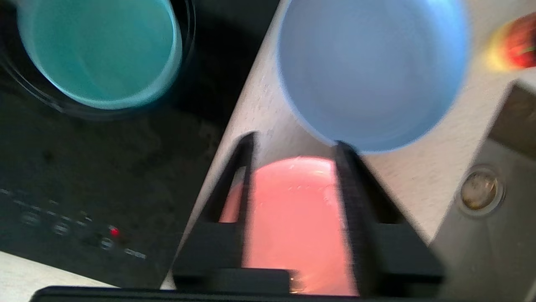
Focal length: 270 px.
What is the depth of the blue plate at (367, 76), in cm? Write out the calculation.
Physical size ≈ 19.7 cm
Edges: (279, 76), (464, 76)
Apparent size = 464 − 279 = 185 px
Depth = focal length × physical size ÷ apparent size = 270 × 19.7 ÷ 185 = 28.8 cm
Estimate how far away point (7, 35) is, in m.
0.243
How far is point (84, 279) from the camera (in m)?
0.284
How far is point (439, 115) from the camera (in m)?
0.284
